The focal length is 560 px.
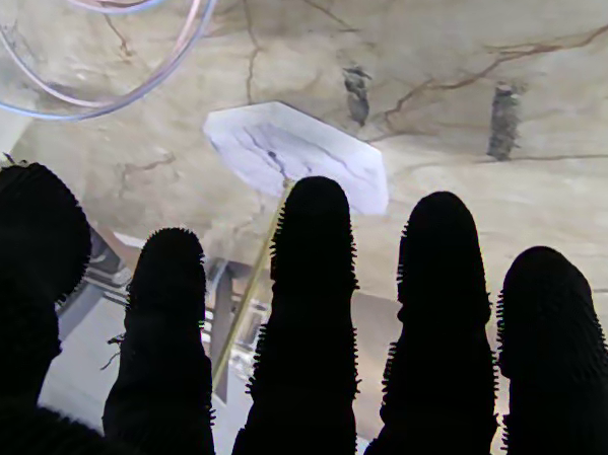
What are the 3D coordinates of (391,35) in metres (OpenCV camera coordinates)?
(0.027, -0.059, 0.168)

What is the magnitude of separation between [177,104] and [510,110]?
166mm

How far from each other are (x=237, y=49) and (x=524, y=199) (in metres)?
0.136

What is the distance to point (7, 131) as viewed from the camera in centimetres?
46.3

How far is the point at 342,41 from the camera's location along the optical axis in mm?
179

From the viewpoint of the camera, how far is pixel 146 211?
57.1 centimetres

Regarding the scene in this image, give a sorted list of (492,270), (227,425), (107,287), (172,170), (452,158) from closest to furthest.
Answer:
(452,158)
(492,270)
(172,170)
(227,425)
(107,287)

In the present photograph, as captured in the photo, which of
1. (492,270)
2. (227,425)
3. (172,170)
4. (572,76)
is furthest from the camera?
(227,425)

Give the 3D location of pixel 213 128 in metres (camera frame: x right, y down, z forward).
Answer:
(-0.044, -0.048, 0.265)

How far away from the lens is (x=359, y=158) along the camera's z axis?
24.4cm

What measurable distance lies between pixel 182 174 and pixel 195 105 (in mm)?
132

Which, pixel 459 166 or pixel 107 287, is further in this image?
pixel 107 287

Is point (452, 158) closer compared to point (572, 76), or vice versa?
point (572, 76)

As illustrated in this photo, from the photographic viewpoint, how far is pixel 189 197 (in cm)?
45.0

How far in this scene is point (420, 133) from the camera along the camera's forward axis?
0.714 ft

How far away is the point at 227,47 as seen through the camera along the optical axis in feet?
0.687

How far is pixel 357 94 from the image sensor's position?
20.8 centimetres

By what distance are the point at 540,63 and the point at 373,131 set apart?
8.4cm

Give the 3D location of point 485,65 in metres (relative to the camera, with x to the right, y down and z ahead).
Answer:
(0.055, -0.049, 0.166)

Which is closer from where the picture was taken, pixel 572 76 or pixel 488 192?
pixel 572 76

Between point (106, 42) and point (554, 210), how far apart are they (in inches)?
8.27

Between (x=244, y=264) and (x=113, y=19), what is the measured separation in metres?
0.469

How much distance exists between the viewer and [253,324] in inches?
25.94
